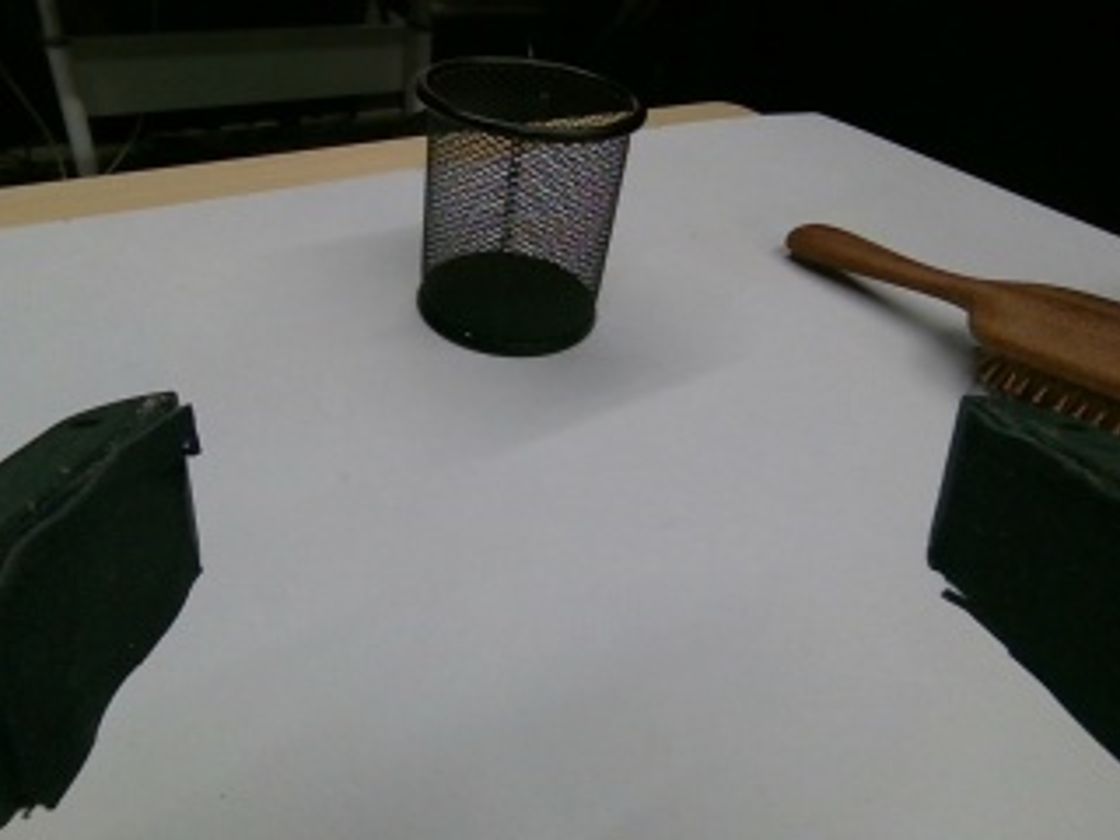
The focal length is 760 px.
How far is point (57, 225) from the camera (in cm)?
37.2
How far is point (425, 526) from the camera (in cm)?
24.9
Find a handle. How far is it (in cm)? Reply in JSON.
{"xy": [827, 246], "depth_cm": 40.8}
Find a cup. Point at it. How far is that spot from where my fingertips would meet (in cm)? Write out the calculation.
Where the fingertips would meet: pixel (582, 433), depth ≈ 11.2 cm
Cup: pixel (554, 99), depth ≈ 31.7 cm
Ahead = object depth - fingertip depth = 31.7 - 11.2 = 20.5 cm
Right of the fingertips ≈ 0.7 cm
Down from the fingertips ≈ -13.6 cm
Distance = √(ahead² + right² + down²) = √(20.5² + 0.7² + (-13.6)²) = 24.6 cm
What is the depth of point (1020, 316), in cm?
33.8
